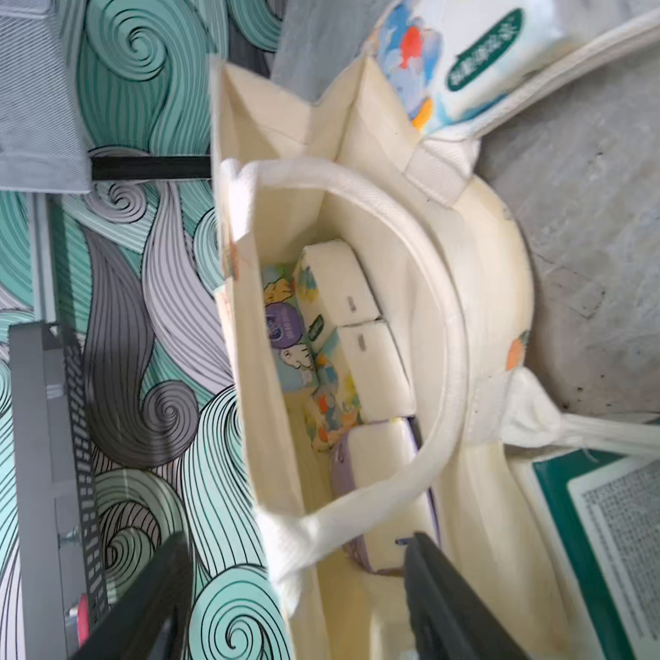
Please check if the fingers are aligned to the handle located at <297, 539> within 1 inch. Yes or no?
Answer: No.
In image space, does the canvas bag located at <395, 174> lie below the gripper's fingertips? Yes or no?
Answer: No.
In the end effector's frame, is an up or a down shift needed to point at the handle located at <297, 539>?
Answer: Down.
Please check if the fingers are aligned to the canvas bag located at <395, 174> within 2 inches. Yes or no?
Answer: No.
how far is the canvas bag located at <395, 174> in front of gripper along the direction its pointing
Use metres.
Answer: 0.210 metres.
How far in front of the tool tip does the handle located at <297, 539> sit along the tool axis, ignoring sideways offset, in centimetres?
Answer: 3.2 centimetres.
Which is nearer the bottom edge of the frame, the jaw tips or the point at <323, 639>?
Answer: The point at <323, 639>.
